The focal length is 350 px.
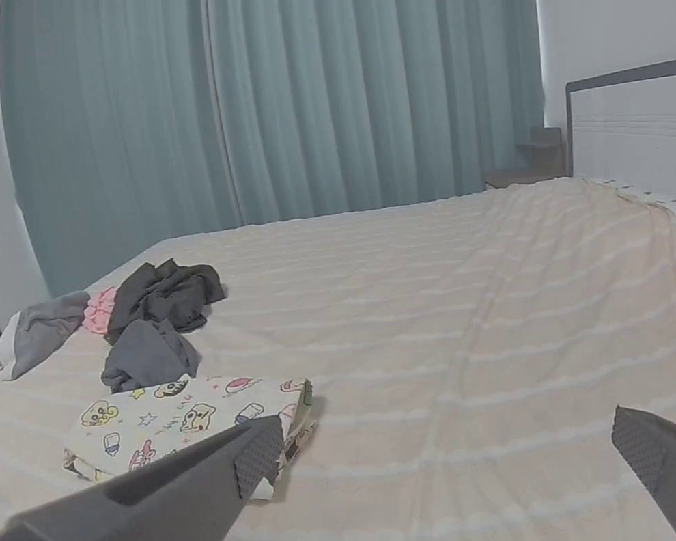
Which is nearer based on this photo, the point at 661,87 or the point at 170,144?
the point at 661,87

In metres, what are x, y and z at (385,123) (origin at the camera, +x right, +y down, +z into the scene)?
(0.213, -0.727, 1.673)

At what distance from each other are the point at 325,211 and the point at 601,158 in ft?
4.389

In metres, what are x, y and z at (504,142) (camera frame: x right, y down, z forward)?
(0.853, -0.676, 1.638)

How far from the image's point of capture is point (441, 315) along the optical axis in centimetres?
58.0

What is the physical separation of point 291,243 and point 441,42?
4.028 ft

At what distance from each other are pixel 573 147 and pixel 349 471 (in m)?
1.512

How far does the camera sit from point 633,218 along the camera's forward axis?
0.530 meters

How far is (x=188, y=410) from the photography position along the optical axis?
426 millimetres

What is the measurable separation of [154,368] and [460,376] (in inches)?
17.87

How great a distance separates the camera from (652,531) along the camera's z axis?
6.86 inches

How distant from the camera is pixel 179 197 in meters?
1.909

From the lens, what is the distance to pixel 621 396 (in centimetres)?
30.4

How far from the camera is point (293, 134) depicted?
68.51 inches

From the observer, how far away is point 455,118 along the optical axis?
1630mm

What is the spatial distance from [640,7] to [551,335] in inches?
41.72

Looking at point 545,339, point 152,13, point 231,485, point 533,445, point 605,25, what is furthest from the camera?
point 152,13

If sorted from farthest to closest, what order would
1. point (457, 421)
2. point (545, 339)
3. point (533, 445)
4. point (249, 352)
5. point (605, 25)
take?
1. point (605, 25)
2. point (249, 352)
3. point (545, 339)
4. point (457, 421)
5. point (533, 445)

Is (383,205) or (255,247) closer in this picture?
(255,247)

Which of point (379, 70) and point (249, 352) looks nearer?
point (249, 352)

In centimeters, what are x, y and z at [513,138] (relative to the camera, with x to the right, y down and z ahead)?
(89.6, -70.0, 162.3)

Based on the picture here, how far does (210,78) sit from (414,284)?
159.4 cm

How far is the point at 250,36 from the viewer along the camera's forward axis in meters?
1.583
